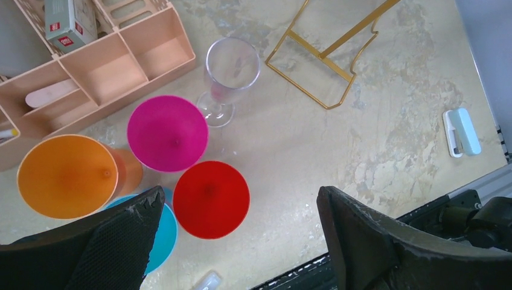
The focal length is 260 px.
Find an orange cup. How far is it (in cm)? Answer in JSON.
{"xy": [75, 172], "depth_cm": 31.3}
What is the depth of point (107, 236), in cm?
9.2
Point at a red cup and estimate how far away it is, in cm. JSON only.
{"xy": [210, 197], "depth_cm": 30.7}
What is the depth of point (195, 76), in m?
0.449
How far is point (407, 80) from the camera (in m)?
0.564
